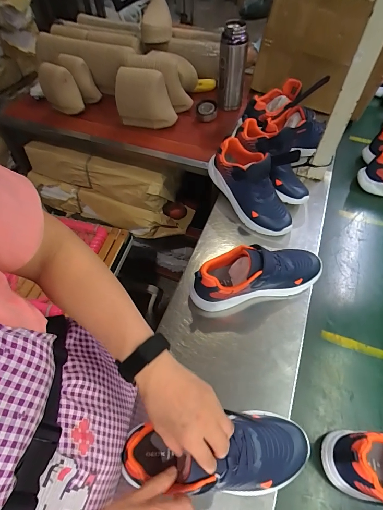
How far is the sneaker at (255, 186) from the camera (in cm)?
67.4
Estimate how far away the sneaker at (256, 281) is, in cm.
56.4
